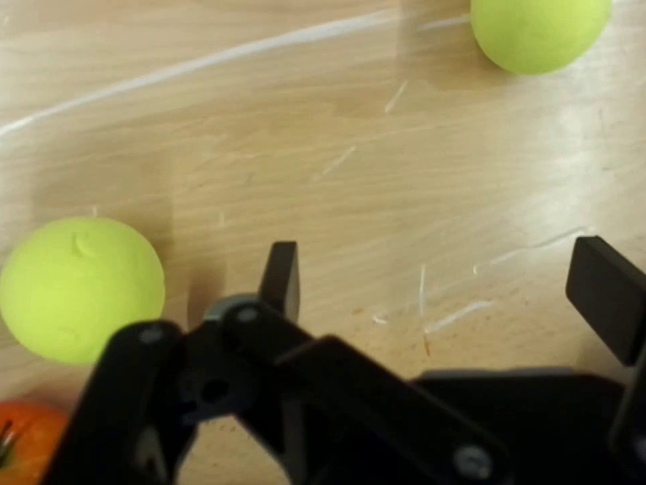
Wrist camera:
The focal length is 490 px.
The yellow ball at (82,289) lies at roughly 19 cm from the camera.
Pixel (510,108) and pixel (374,246) sit about 10 cm from each other.
The straight-line distance between the yellow ball at (82,289) and pixel (252,137) is 10 cm.
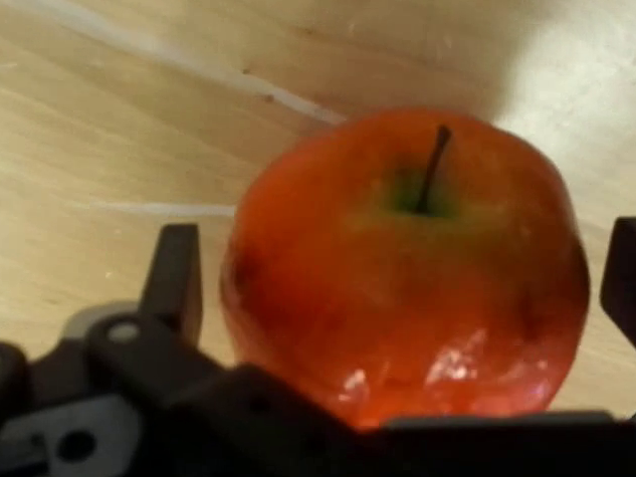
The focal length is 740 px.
The glossy red-orange apple at (409,296) lies at roughly 13 cm from the camera.
The glossy red-orange apple at (409,296) and pixel (567,13) sit about 8 cm from each other.
The straight-line distance between pixel (377,268) and pixel (517,79) is 7 cm.
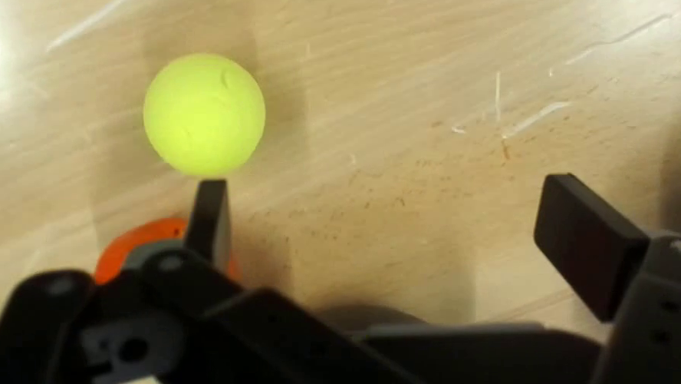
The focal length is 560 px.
The yellow fruit at (205,114) lies at roughly 25 cm from the camera.
The yellow fruit at (205,114) and pixel (460,3) sit about 15 cm from each other.
The straight-line distance between pixel (623,167) and pixel (14,220) is 35 cm.
